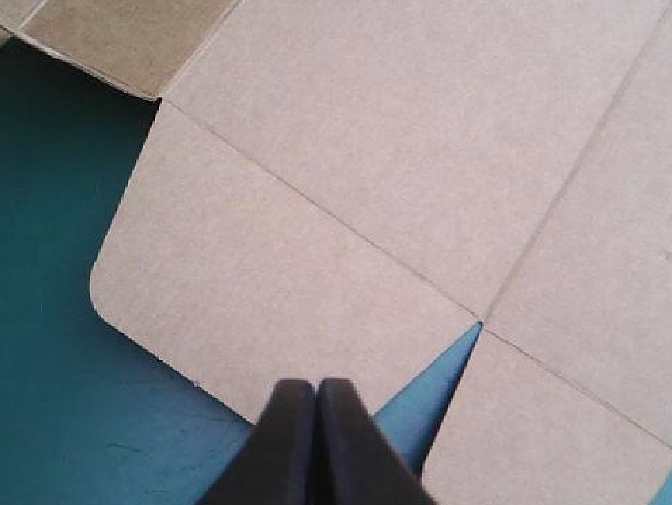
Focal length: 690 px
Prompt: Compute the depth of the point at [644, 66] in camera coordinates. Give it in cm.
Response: 37.7 cm

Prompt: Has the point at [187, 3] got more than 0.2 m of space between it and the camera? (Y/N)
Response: Y

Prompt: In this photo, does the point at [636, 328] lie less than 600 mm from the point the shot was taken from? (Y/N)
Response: Y

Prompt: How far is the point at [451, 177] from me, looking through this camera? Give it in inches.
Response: 13.7 in

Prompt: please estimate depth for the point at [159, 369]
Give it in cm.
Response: 31.1 cm

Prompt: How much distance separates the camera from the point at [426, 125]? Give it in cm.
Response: 35.5 cm

